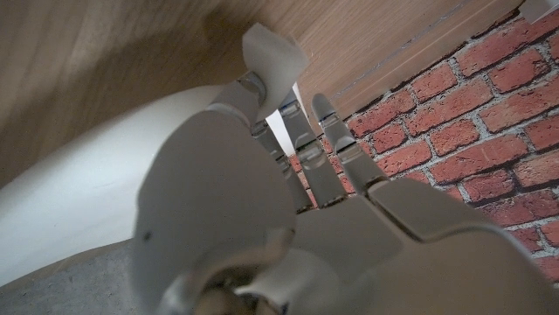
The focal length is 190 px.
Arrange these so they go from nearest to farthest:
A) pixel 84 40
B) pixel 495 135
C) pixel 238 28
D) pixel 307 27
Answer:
pixel 84 40
pixel 238 28
pixel 307 27
pixel 495 135

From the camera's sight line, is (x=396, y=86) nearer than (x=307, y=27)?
No

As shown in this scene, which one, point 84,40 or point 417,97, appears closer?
point 84,40

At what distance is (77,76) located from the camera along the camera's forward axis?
116 millimetres

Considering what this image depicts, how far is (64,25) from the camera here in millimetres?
92

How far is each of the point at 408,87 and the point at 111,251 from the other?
1.139 meters

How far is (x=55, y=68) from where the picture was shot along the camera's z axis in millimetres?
106

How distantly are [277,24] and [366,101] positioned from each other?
1.584 feet

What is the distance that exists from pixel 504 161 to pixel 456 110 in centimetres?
14.9

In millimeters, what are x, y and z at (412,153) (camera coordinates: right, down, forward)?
(389, -24, 550)

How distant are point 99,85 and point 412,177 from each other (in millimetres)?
671

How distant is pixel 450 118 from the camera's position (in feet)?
1.657

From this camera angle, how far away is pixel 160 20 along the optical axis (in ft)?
0.361

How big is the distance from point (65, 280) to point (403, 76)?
45.47 inches

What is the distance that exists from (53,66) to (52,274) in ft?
2.703

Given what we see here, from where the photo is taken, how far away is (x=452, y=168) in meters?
0.512

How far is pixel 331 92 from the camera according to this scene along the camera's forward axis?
1.142 ft

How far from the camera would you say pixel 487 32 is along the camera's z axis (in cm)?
45.7

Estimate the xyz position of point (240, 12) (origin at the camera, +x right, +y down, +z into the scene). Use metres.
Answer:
(-0.023, -0.092, 0.130)

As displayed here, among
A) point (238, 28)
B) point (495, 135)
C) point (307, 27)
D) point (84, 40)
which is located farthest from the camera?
point (495, 135)

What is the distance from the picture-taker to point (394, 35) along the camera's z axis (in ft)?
0.874

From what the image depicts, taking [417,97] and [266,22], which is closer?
[266,22]

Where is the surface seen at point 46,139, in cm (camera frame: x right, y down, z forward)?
(-17.1, -1.6, 14.5)
